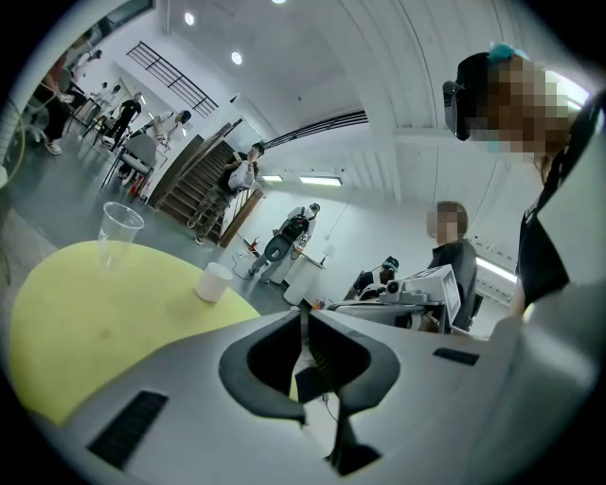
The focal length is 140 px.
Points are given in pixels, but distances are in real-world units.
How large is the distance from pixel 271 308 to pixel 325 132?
289.9 cm

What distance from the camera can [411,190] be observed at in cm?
190.5

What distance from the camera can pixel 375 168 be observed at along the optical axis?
6.728ft

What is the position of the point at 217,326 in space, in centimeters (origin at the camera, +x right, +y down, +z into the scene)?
(-20.9, 20.8, 29.3)

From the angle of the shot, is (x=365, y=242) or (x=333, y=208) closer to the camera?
(x=365, y=242)

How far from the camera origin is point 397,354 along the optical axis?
1.86 inches

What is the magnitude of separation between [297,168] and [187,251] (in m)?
3.082

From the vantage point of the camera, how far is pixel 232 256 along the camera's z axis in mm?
2356

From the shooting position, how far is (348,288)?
1.994 m

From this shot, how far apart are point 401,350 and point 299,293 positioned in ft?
6.924

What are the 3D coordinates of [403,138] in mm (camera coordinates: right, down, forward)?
(1106, -1127, 1171)

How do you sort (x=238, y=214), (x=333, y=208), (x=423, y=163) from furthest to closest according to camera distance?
(x=333, y=208)
(x=238, y=214)
(x=423, y=163)

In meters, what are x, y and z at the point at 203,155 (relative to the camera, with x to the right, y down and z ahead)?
(-2.632, -2.288, 3.026)

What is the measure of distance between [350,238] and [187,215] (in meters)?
2.833

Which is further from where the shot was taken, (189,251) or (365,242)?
(365,242)

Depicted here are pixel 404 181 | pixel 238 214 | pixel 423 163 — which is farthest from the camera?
pixel 238 214

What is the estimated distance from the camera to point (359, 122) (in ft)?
6.355

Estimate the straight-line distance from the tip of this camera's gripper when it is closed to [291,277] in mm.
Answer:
2459

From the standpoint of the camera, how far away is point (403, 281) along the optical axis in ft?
0.581

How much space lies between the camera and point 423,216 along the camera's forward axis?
5.946 feet

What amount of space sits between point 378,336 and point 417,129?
198.5 centimetres

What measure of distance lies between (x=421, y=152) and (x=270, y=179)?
3853 mm

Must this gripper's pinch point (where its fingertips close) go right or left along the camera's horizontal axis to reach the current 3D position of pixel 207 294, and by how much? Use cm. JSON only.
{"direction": "left", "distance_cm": 27.3}

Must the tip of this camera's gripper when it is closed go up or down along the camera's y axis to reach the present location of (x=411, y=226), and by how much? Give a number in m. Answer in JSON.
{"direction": "up", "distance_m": 0.282}

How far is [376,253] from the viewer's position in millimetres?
2013

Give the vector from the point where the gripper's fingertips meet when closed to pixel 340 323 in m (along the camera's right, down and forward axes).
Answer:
(0.016, -0.002, -0.029)

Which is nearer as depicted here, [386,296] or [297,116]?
[386,296]
